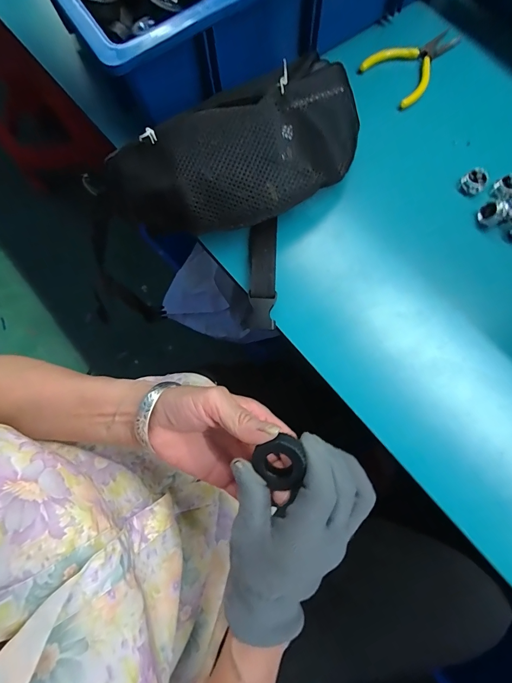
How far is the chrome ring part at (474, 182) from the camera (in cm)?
35.0
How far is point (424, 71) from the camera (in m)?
0.39
